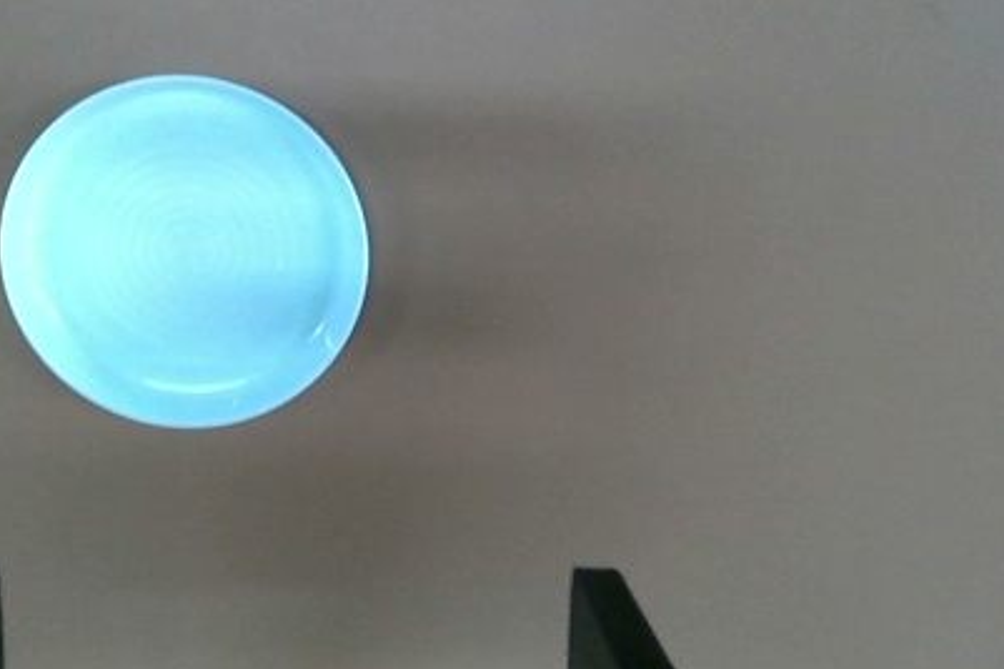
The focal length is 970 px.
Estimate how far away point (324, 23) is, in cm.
47.5
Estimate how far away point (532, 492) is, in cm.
54.9
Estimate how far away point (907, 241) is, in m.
0.51
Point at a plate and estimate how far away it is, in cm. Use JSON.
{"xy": [184, 246], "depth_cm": 50.3}
